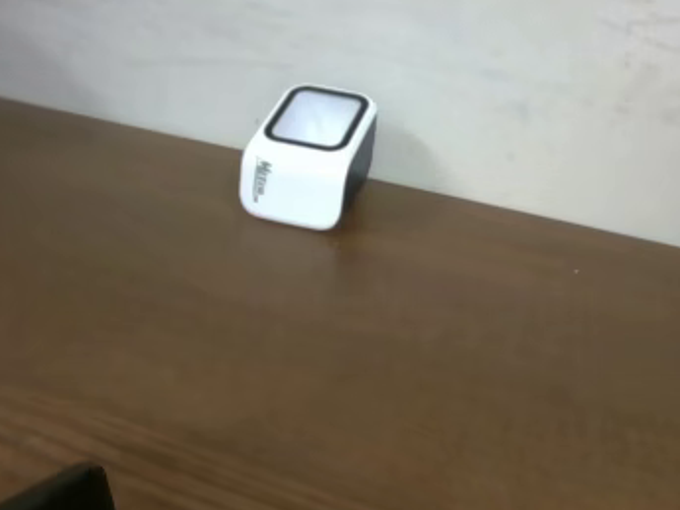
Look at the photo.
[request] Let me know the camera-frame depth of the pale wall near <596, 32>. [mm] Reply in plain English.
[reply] Measured from the camera, the pale wall near <596, 32> is 515 millimeters away.
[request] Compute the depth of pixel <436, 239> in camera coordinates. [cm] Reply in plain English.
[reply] The distance between the lens and pixel <436, 239> is 54.9 centimeters.
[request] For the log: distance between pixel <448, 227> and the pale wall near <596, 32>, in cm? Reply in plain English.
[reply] The real-world distance between pixel <448, 227> and the pale wall near <596, 32> is approximately 20.8 centimeters.
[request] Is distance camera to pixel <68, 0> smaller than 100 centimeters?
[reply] yes
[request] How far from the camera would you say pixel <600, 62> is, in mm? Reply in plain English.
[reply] From the lens, pixel <600, 62> is about 523 millimeters away.
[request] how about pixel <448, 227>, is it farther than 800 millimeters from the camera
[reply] no
